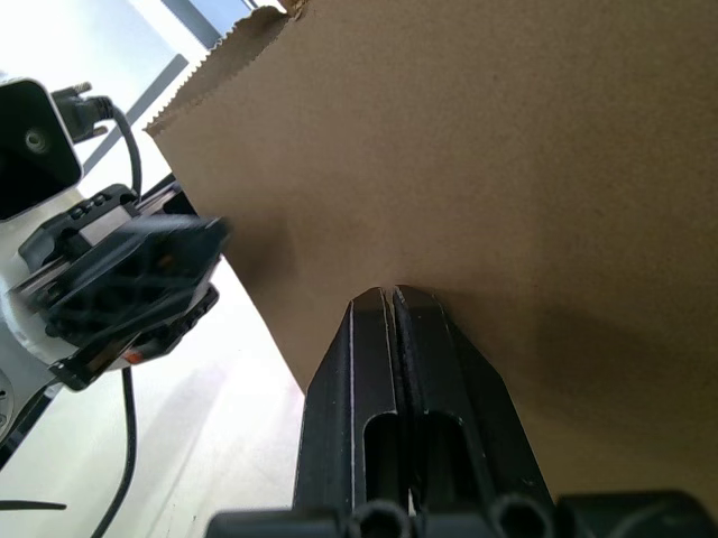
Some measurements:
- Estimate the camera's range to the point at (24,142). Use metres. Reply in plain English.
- In this image, the depth of the point at (24,142) is roughly 0.142 metres.
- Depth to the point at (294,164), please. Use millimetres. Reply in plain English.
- In camera coordinates, the point at (294,164) has a depth of 102 millimetres.
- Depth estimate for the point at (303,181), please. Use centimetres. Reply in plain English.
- The point at (303,181) is at a depth of 10.2 centimetres.
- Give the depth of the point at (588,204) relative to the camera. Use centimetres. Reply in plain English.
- The distance between the lens and the point at (588,204) is 6.8 centimetres.
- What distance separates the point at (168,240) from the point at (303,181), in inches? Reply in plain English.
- The real-world distance between the point at (168,240) and the point at (303,181) is approximately 1.6 inches.
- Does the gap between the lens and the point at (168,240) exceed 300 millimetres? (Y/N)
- N
